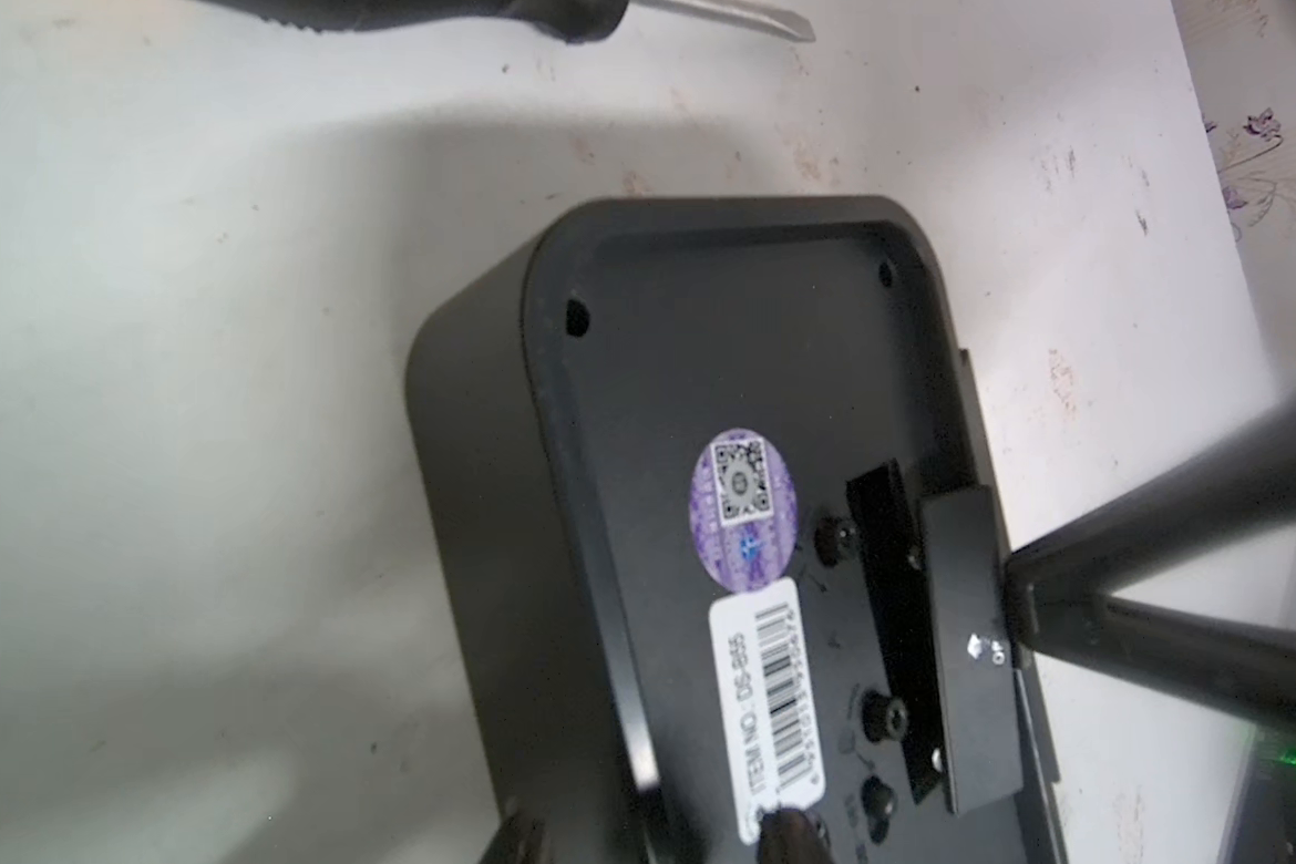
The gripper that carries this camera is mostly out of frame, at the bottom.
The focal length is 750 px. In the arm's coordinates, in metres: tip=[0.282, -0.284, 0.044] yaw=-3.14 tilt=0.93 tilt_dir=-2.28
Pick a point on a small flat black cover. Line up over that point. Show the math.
Small flat black cover: pixel (966, 667)
Spot straight below the gripper: (662, 842)
Gap right in the image ≈ 0.065 m
Gap up in the image ≈ 0.016 m
Image right, in the arm's axes = (cos(yaw), sin(yaw)) = (cos(-3.14), sin(-3.14)) = (-1.000, -0.002)
Image up, in the arm's axes = (-sin(yaw), cos(yaw)) = (0.002, -1.000)
Move = gap right × image right + gap up × image up = 0.065 × (-1.000, -0.002) + 0.016 × (0.002, -1.000) = (-0.065, -0.016) m
Target = tip + move = (0.282, -0.284) + (-0.065, -0.016) = (0.217, -0.300) m
Length of the move = √((-0.065)² + (-0.016)²) = 0.067 m
Lined up before moving (within 0.02 m)? 0.067 ≥ 0.02, so no
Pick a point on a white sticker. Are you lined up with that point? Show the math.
White sticker: pixel (765, 696)
Spot straight below the gripper: (662, 842)
Gap right in the image ≈ 0.019 m
Gap up in the image ≈ 0.015 m
Image right, in the arm's axes = (cos(yaw), sin(yaw)) = (cos(-3.14), sin(-3.14)) = (-1.000, -0.002)
Image up, in the arm's axes = (-sin(yaw), cos(yaw)) = (0.002, -1.000)
Move = gap right × image right + gap up × image up = 0.019 × (-1.000, -0.002) + 0.015 × (0.002, -1.000) = (-0.019, -0.015) m
Target = tip + move = (0.282, -0.284) + (-0.019, -0.015) = (0.263, -0.299) m
Length of the move = √((-0.019)² + (-0.015)²) = 0.024 m
Lined up (within 0.02 m)? 0.024 ≥ 0.02, so no
